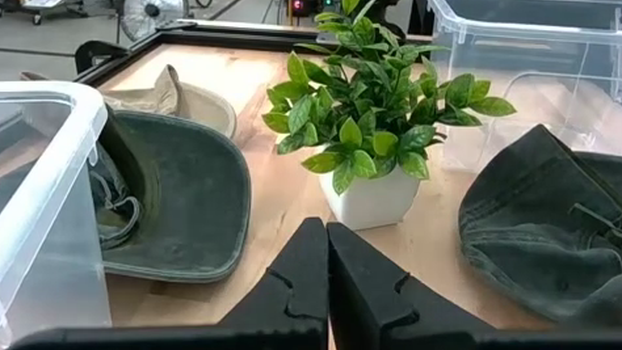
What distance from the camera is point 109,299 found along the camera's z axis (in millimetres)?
277

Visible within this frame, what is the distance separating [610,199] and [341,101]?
0.210 meters

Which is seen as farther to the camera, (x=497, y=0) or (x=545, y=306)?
(x=497, y=0)

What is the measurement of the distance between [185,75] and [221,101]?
0.251m

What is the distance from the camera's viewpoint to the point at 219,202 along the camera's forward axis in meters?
0.324

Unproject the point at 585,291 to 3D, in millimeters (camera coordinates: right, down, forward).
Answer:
(182, 77, 290)

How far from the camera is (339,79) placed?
0.982ft

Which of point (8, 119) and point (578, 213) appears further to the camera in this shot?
point (578, 213)

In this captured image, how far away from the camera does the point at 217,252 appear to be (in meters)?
0.304

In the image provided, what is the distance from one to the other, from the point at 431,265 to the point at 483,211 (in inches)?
2.79

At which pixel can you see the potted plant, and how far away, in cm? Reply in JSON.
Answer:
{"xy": [373, 122], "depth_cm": 28.5}

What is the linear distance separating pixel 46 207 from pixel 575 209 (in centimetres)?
33.8

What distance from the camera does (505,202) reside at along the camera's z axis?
351mm

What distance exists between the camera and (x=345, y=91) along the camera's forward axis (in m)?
0.297

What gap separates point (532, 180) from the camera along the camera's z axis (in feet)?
1.127

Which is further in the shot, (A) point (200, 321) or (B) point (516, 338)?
(A) point (200, 321)

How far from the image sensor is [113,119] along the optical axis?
0.329 m

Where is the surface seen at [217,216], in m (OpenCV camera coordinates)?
(-0.071, 0.032, 0.320)
